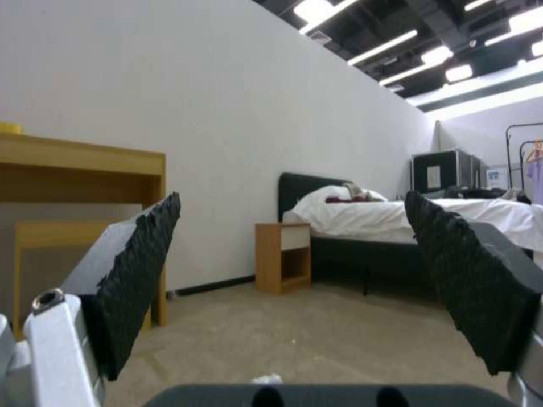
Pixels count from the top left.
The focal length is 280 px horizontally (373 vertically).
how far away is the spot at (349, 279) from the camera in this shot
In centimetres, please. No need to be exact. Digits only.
271
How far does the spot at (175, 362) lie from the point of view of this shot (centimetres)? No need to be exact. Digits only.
122
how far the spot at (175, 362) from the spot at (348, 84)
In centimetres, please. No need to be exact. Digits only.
337
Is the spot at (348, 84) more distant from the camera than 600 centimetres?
no
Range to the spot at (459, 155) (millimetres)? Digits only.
4381
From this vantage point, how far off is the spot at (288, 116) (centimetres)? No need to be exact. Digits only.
303
